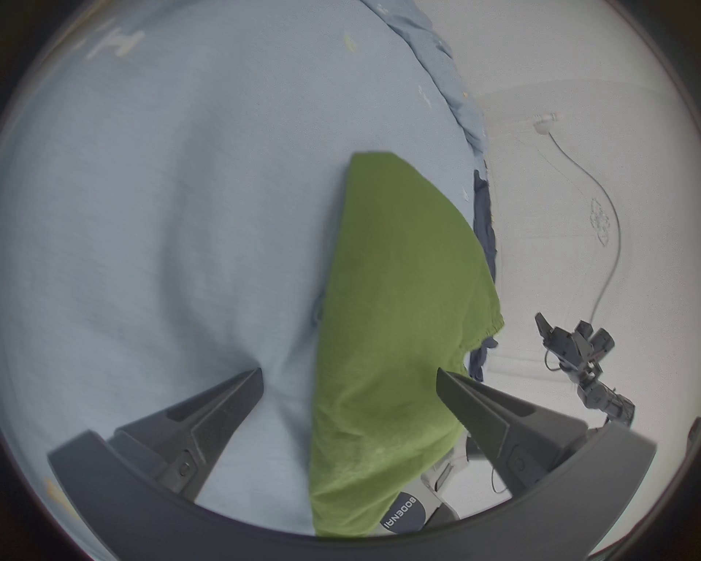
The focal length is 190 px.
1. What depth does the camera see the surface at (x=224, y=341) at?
I'd say 7.0 cm.
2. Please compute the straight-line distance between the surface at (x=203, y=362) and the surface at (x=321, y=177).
Around 11.3 cm, point to point.
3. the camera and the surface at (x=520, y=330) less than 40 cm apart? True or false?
False.
